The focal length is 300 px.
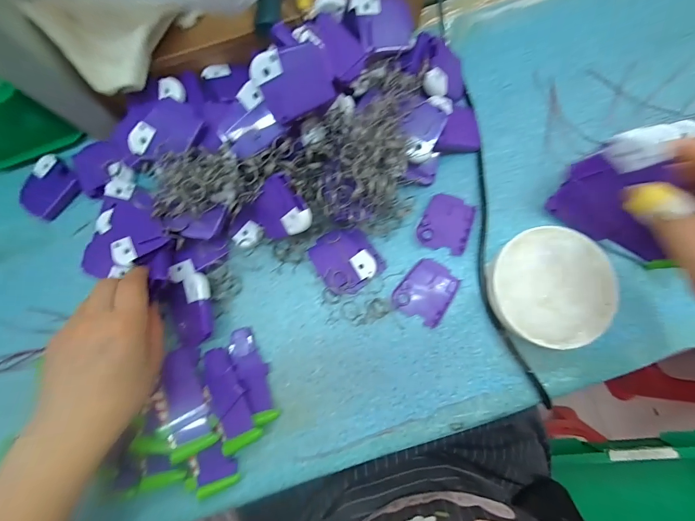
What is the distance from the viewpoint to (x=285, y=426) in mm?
289

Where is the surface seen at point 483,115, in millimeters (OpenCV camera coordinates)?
(148, -159, 333)

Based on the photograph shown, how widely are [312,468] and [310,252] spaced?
7.94 inches

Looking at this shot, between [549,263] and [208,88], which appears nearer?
[549,263]

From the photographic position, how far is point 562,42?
1.126 ft

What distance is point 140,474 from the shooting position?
0.269 meters

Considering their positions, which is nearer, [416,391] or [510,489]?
[416,391]

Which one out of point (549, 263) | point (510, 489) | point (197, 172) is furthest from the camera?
point (510, 489)

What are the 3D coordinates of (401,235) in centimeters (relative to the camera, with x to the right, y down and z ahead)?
(5.6, -2.5, 31.5)

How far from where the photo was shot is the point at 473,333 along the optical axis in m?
0.295

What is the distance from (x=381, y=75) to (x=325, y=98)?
89 millimetres

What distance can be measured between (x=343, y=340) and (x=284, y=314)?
2.51 inches

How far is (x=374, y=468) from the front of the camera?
343mm

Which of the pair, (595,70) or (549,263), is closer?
(549,263)

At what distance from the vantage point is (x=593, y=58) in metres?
0.341

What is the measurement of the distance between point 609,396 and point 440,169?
1.136 meters

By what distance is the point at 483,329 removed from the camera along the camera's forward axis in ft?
0.962

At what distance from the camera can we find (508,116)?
13.10 inches

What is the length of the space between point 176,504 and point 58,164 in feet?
1.191

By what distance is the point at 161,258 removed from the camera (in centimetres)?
28.1

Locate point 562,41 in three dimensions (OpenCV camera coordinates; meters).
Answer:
(0.242, -0.247, 0.344)

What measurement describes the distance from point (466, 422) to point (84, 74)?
1.501ft

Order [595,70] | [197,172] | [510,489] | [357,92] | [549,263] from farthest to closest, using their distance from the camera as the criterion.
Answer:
[510,489] > [595,70] > [357,92] > [549,263] > [197,172]
